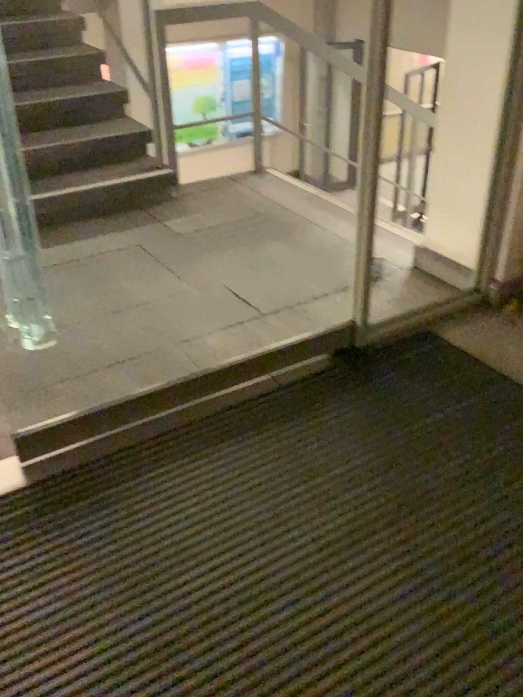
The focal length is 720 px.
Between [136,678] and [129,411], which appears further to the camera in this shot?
[129,411]

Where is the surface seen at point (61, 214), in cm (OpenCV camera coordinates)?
(-105, -71, 377)

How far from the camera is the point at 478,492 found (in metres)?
2.03

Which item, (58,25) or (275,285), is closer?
(275,285)

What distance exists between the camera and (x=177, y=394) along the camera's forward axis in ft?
7.89

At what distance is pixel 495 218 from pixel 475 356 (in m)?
0.62

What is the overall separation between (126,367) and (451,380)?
3.83 feet

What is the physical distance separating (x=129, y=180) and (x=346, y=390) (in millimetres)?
2150

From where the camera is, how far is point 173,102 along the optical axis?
12.9ft

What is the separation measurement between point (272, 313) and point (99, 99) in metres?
2.05

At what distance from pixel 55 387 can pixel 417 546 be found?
1.35 metres

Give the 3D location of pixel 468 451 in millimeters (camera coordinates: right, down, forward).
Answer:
(624, 311, 2173)

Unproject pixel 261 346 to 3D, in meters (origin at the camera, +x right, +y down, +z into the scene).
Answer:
(0.00, -0.01, 2.69)

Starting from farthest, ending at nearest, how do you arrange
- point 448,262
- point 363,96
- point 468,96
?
point 448,262 → point 468,96 → point 363,96

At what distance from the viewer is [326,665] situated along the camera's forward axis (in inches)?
62.5

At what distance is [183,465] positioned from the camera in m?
2.14

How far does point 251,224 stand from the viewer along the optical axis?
3.72m

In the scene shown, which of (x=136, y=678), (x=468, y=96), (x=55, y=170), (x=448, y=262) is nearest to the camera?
(x=136, y=678)

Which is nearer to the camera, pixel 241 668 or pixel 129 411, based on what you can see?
pixel 241 668

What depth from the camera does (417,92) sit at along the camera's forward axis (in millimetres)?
3108

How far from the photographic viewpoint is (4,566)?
1.84 metres

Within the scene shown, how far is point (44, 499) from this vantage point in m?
2.04

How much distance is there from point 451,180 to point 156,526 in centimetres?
186
